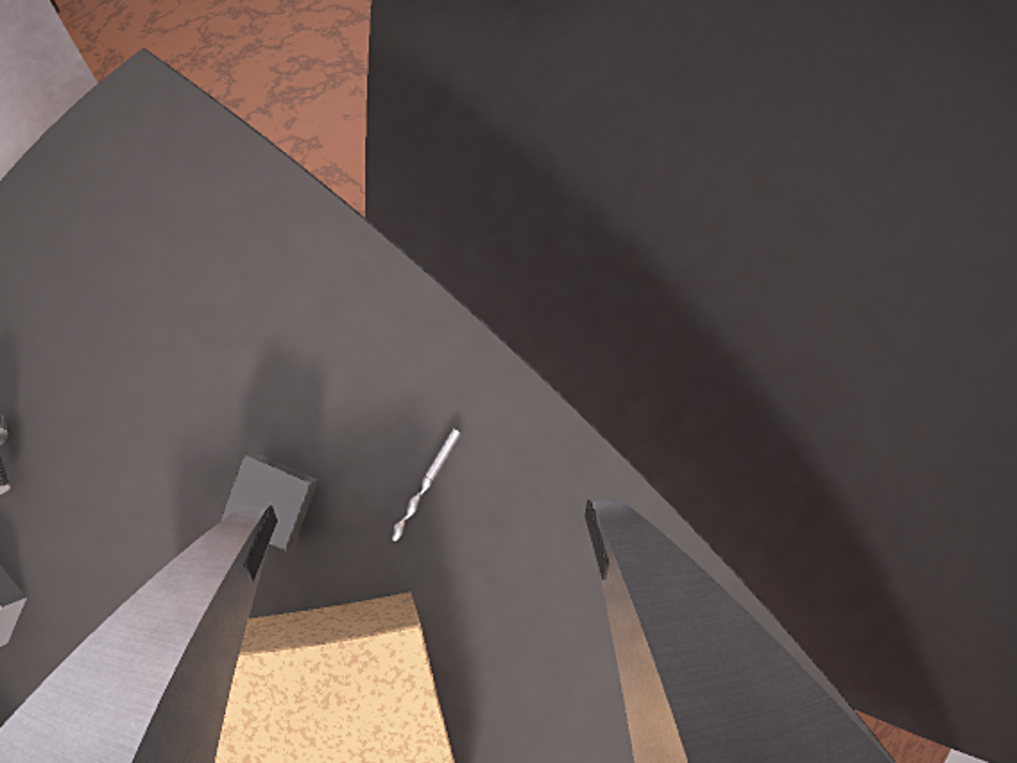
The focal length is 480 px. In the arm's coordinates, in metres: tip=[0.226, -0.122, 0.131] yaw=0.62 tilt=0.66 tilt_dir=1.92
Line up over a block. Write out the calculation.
Block: pixel (276, 491)
Spot straight below the gripper: (399, 487)
Gap right in the picture ≈ -0.048 m
Gap up in the picture ≈ 0.000 m
Picture right, in the arm's axes = (cos(yaw), sin(yaw)) = (cos(0.62), sin(0.62)) = (0.814, 0.581)
Picture up, in the arm's axes = (-sin(yaw), cos(yaw)) = (-0.581, 0.814)
Move = gap right · picture right + gap up · picture up = -0.048 · (0.814, 0.581) + 0.000 · (-0.581, 0.814) = (-0.039, -0.028) m
New position = tip + move = (0.226, -0.122) + (-0.039, -0.028) = (0.187, -0.150) m
Length of the move = √((-0.039)² + (-0.028)²) = 0.048 m
Lined up to begin with (within 0.02 m)? 0.048 ≥ 0.02, so no
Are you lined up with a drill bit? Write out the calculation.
Drill bit: pixel (427, 480)
Spot straight below the gripper: (399, 487)
Gap right in the picture ≈ 0.012 m
Gap up in the picture ≈ 0.003 m
Picture right, in the arm's axes = (cos(yaw), sin(yaw)) = (cos(0.62), sin(0.62)) = (0.814, 0.581)
Picture up, in the arm's axes = (-sin(yaw), cos(yaw)) = (-0.581, 0.814)
Move = gap right · picture right + gap up · picture up = 0.012 · (0.814, 0.581) + 0.003 · (-0.581, 0.814) = (0.008, 0.009) m
New position = tip + move = (0.226, -0.122) + (0.008, 0.009) = (0.234, -0.113) m
Length of the move = √(0.008² + 0.009²) = 0.012 m
Lined up (within 0.02 m)? 0.012 < 0.02, so yes
